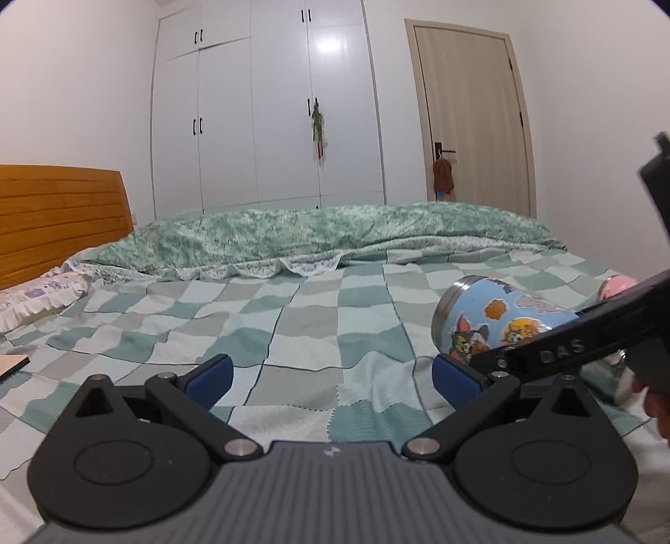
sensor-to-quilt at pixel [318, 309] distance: 21.8in
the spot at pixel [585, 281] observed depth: 20.3in
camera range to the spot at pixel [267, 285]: 29.4in
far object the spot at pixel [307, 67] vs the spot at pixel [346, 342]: the spot at pixel [307, 67]
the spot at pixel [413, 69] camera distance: 71.2in
